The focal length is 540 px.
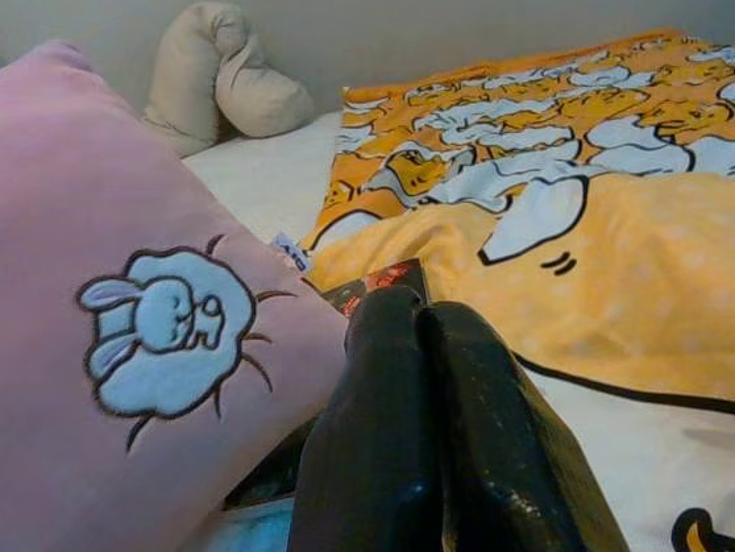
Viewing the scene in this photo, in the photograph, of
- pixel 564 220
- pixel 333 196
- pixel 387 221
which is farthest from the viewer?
pixel 333 196

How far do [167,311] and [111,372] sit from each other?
3.4cm

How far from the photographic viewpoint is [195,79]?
3.854ft

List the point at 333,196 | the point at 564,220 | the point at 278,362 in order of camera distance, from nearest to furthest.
the point at 278,362 < the point at 564,220 < the point at 333,196

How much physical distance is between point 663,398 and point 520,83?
92.0cm

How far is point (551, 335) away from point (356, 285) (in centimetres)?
17.9

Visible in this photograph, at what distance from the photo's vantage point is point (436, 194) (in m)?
0.62

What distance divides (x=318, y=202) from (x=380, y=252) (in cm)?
30.2

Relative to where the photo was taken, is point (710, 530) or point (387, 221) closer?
point (710, 530)

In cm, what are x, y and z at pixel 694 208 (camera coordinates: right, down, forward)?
(18.9, -3.9, 30.6)

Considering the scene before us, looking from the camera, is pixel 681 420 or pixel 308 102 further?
pixel 308 102

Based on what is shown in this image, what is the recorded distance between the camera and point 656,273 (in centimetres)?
28.9

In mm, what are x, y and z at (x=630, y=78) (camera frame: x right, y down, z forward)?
(454, -342, 915)

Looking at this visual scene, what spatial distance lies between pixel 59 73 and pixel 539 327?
31.0cm

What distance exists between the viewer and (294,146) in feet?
3.47

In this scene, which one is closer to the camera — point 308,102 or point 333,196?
point 333,196

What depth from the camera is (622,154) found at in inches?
24.06

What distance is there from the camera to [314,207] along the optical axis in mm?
740

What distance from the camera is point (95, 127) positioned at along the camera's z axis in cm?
26.7

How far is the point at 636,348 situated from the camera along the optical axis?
287mm

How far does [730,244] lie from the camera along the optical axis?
0.27m

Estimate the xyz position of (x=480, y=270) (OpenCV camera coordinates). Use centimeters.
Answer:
(8.2, -0.4, 39.0)

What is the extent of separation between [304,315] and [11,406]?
12.8 centimetres
